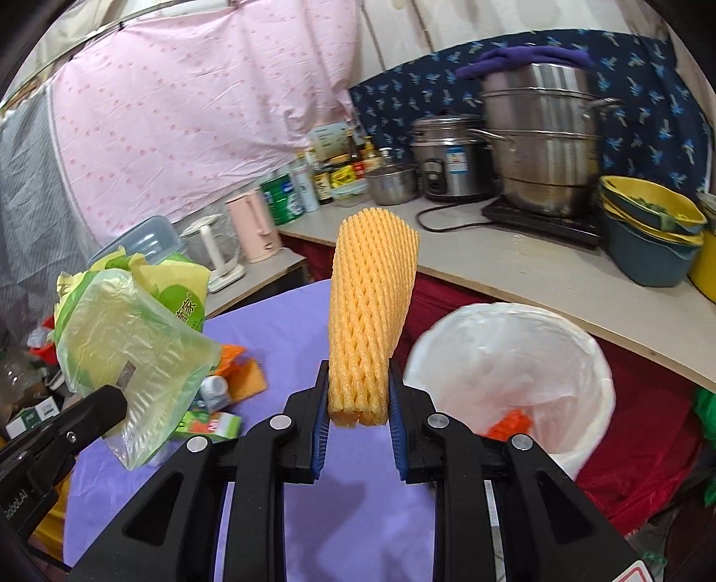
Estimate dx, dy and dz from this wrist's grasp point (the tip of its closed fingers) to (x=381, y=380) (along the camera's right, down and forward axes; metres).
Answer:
(0.007, -0.008, -0.032)

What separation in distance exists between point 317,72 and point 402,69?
0.382 meters

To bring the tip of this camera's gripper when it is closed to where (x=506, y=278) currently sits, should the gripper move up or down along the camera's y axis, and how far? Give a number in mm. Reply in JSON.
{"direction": "up", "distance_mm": 72}

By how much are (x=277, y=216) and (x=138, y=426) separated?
3.337 feet

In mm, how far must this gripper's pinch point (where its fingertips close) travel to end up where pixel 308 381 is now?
273

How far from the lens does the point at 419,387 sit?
291 mm

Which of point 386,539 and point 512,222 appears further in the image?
point 512,222

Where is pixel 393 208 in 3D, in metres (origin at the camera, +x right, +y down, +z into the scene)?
(0.104, -0.287, 0.827)

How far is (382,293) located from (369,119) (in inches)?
50.97

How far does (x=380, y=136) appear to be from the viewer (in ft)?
3.741

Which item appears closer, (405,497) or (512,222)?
(405,497)

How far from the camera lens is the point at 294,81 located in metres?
0.887

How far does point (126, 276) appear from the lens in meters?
0.094

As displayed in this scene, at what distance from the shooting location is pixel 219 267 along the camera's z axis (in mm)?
800

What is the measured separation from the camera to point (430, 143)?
668mm

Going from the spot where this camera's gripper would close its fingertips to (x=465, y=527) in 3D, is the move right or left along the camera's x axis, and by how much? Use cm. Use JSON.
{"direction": "right", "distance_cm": 2.0}

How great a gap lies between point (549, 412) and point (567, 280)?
0.212 m

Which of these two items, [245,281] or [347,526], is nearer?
[347,526]

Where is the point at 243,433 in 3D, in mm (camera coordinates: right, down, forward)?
(-157, 177, 319)

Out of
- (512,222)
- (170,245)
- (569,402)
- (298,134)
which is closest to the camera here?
(569,402)

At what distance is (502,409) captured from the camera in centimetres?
41.5

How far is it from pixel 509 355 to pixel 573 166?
37.3 centimetres

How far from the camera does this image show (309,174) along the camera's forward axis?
1.017 m

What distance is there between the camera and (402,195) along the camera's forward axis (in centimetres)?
83.9

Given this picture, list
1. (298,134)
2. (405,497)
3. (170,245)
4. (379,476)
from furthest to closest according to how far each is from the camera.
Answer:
(298,134)
(170,245)
(379,476)
(405,497)

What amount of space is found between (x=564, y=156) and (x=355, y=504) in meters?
0.612

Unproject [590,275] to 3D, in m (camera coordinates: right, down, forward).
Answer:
(0.384, -0.043, 0.342)
